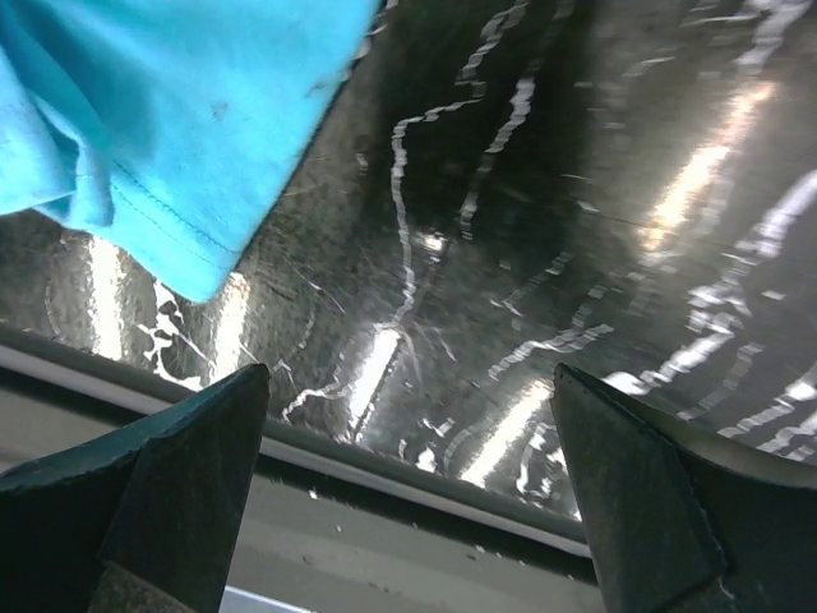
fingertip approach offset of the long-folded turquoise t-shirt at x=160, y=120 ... 0.039 meters.
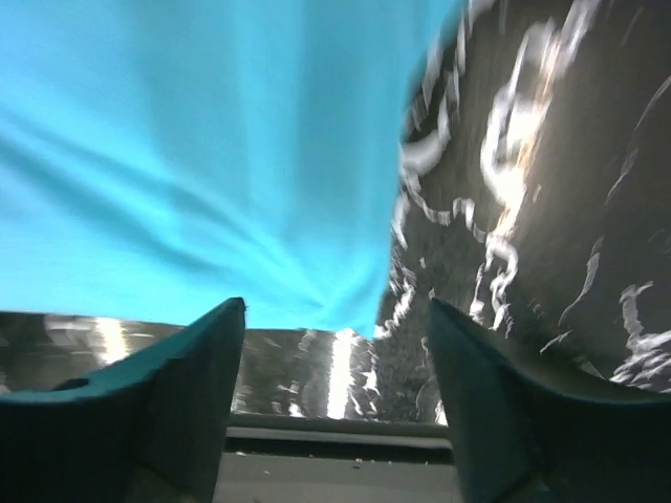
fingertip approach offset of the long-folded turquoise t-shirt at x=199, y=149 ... 0.050 meters.
